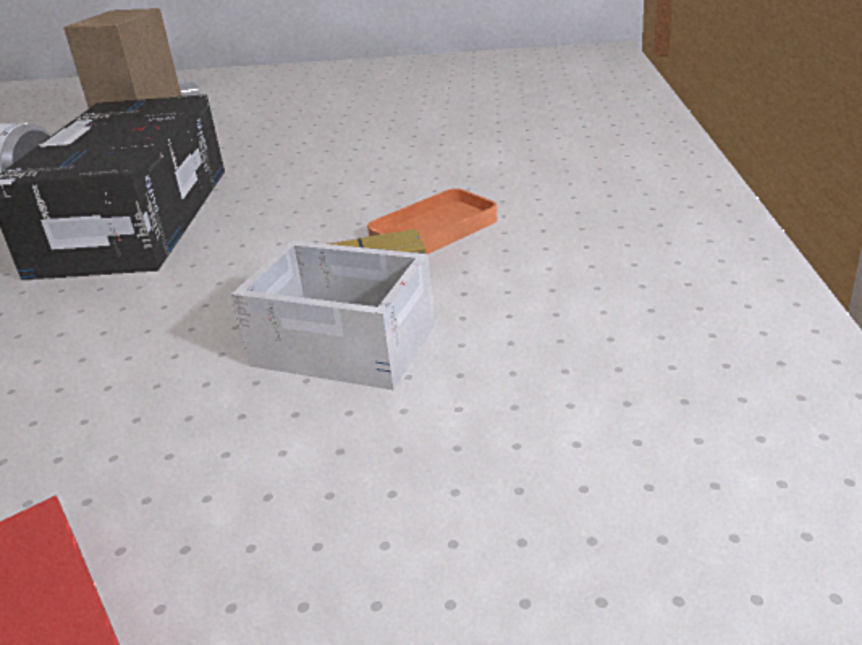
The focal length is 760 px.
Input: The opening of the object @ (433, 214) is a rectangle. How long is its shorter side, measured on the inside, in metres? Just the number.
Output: 0.038
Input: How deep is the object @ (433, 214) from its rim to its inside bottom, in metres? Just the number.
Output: 0.008
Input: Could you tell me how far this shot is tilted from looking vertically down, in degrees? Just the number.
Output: 57
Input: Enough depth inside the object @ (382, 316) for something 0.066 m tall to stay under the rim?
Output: No
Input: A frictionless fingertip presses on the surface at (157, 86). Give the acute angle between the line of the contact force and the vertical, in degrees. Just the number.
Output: 90
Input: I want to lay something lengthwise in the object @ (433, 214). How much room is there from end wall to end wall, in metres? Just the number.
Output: 0.067
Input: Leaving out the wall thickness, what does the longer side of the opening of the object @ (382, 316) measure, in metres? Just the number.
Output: 0.061
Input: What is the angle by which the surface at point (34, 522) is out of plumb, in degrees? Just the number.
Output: 90
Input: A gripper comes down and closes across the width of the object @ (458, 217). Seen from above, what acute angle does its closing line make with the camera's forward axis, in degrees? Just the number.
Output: 40
